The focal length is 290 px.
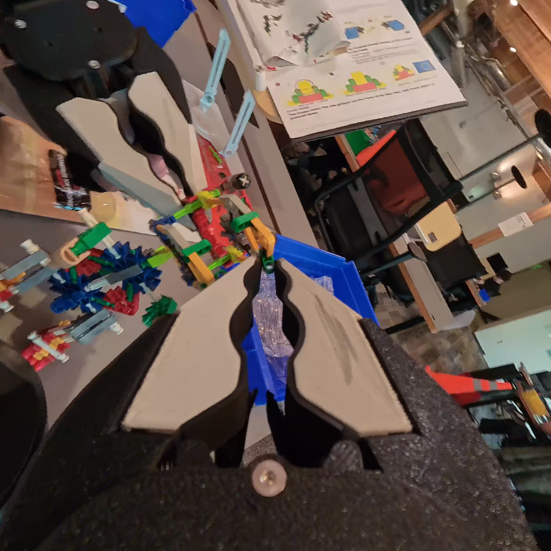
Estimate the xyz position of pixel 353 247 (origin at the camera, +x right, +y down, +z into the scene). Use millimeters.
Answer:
(413, -141, 1568)

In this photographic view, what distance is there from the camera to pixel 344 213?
5.378 feet

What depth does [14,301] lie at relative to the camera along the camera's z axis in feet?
0.781

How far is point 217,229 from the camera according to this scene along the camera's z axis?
0.184 meters

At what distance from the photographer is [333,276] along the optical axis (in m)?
0.606

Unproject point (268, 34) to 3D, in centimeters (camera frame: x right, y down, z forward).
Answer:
(-1.0, -36.0, 46.2)

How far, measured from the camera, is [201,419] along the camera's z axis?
63 millimetres

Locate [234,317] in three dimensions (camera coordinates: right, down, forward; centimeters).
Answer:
(-1.3, 1.4, 9.4)

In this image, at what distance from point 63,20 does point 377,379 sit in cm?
25.9

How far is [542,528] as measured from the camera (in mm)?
1471

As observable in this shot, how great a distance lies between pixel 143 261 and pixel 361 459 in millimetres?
154

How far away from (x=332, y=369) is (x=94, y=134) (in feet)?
0.621

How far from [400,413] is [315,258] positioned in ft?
1.485

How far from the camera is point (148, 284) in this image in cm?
18.3

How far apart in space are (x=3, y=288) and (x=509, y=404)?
4541 millimetres

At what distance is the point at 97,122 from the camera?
0.177m

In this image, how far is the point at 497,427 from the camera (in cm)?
322.1
